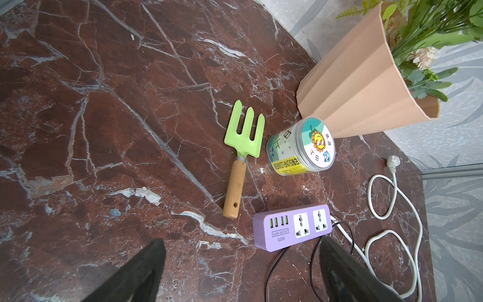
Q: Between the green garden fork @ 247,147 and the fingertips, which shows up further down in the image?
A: the fingertips
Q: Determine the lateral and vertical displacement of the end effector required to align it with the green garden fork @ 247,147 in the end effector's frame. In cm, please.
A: right: 1.2 centimetres and down: 4.1 centimetres
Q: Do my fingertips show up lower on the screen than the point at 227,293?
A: no
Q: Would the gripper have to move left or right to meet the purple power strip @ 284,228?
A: right
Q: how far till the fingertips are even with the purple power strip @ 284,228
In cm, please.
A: approx. 12.6 centimetres
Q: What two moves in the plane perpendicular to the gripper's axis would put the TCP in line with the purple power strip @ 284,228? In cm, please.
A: right: 7.0 centimetres and down: 13.7 centimetres
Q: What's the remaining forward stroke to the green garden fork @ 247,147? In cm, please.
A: approx. 20.4 centimetres
